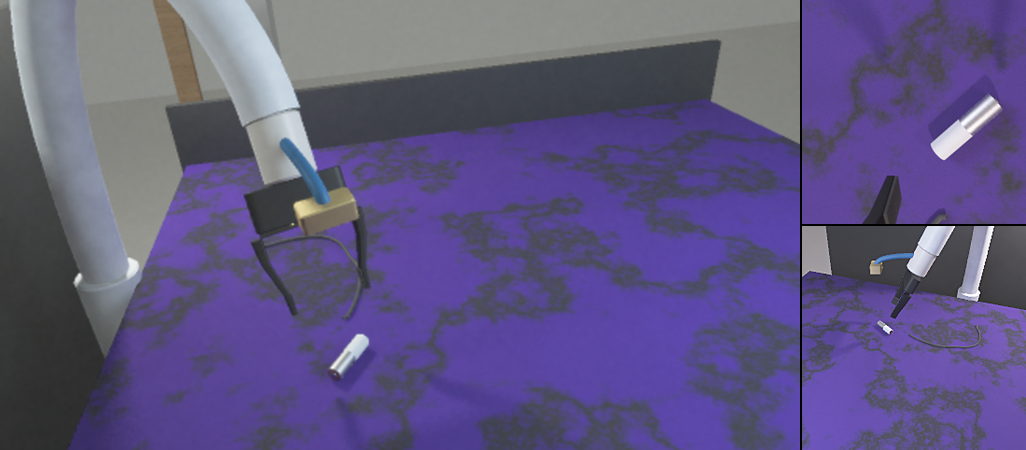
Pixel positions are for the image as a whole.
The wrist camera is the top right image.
camera to the spot at (x=978, y=155) distance pls
[cm] Use a full sentence. The z-distance from the camera to the spot at (x=978, y=155) is 19.8 centimetres.
Quick one: depth of the battery near (x=966, y=126) in cm? Use a full sentence. The battery near (x=966, y=126) has a depth from the camera of 18.1 centimetres.
How long would a straight line from the battery near (x=966, y=126) to the spot at (x=911, y=84) be in cm? Use a full sentence. A string stretched from the battery near (x=966, y=126) to the spot at (x=911, y=84) would measure 6.3 centimetres.
how far away is the spot at (x=879, y=61) from the camera in this shot
[cm] Use a full sentence. The z-distance from the camera to the spot at (x=879, y=61) is 21.4 centimetres.
Depth reading at the spot at (x=829, y=152) in cm? Use a full sentence. Measured from the camera, the spot at (x=829, y=152) is 23.2 centimetres away.
From where this photo was taken, how far away is the spot at (x=905, y=13) in cm? Use a full sentence. The z-distance from the camera to the spot at (x=905, y=13) is 20.5 centimetres.
How much is the distance from the spot at (x=978, y=155) to the spot at (x=884, y=163) in cm? Use a full sentence. In the real scene, the spot at (x=978, y=155) and the spot at (x=884, y=163) are separated by 8.7 centimetres, point to point.
i need the depth for the spot at (x=911, y=84)
[cm] Use a full sentence. The picture puts the spot at (x=911, y=84) at a depth of 20.8 centimetres.
